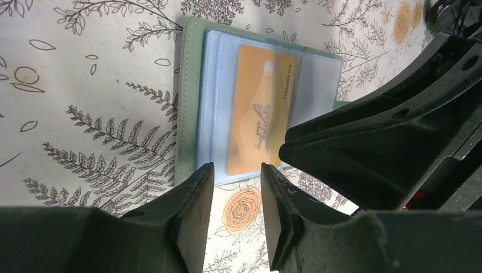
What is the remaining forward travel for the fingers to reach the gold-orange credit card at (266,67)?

Roughly 6.2 cm.

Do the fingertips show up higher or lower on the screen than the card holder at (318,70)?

Lower.

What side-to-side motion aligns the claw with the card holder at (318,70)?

Right 6.6 cm.

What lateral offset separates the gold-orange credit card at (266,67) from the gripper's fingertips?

Right 1.9 cm.

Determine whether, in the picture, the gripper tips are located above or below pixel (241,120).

Below.

